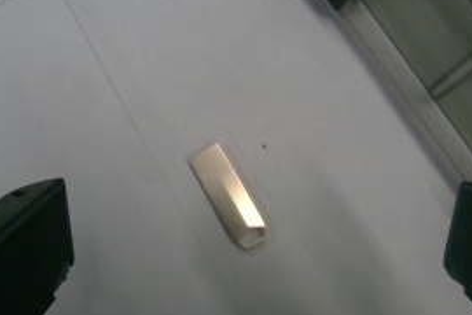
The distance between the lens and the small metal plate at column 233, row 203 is 14 cm.
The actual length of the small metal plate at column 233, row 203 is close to 4 cm.
